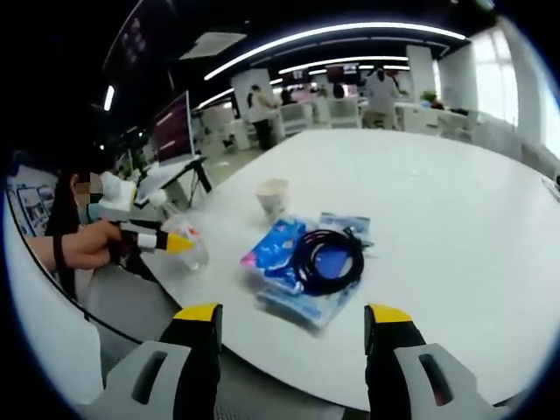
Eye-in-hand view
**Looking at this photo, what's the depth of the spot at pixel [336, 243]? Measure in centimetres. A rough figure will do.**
It's roughly 30 centimetres from the lens.

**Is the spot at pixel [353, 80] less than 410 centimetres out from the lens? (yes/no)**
yes

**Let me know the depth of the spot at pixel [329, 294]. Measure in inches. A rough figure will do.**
I'd say 9 inches.

